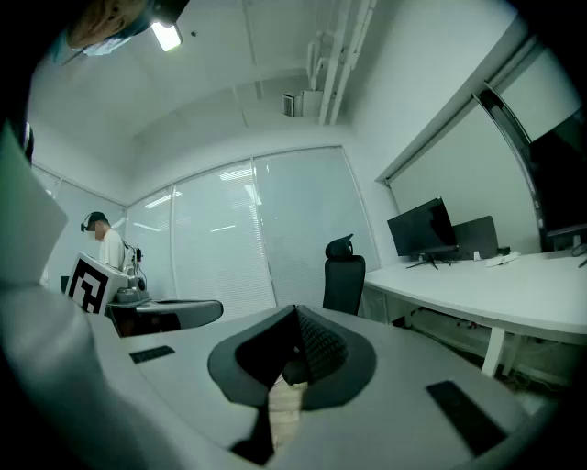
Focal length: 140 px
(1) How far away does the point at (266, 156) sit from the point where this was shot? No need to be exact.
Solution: 1.7 metres.
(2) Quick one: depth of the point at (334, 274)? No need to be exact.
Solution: 1.1 metres.
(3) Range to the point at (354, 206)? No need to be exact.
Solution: 1.6 metres.
